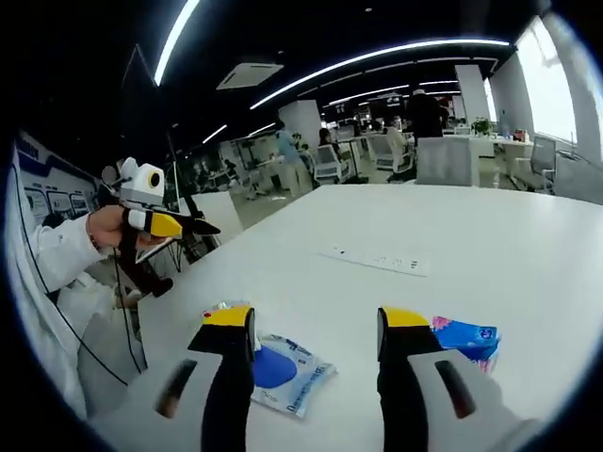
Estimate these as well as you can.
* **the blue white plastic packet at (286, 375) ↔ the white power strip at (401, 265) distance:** 34 cm
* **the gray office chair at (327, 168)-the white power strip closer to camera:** The white power strip
